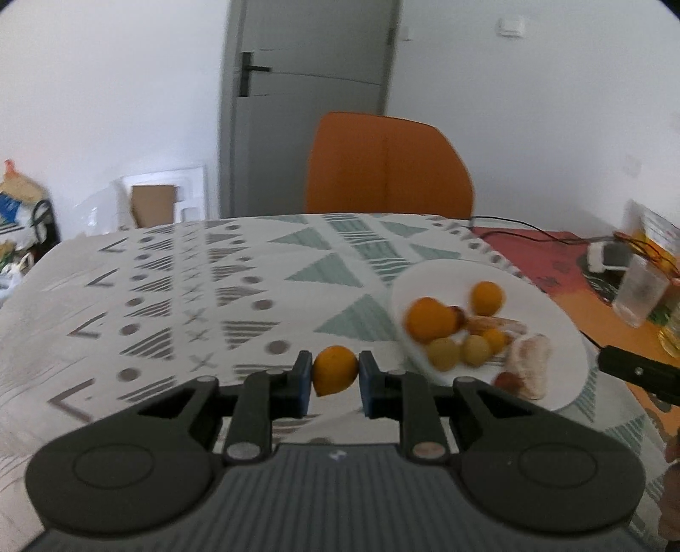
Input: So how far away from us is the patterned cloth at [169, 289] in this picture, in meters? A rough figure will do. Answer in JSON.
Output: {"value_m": 0.29}
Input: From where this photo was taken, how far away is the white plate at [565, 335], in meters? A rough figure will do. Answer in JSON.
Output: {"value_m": 0.26}
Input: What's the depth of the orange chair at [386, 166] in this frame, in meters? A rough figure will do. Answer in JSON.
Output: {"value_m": 0.77}
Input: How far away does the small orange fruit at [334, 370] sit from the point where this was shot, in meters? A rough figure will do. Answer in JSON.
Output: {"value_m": 0.13}
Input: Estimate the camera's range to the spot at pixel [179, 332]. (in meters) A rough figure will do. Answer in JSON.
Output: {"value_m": 0.24}
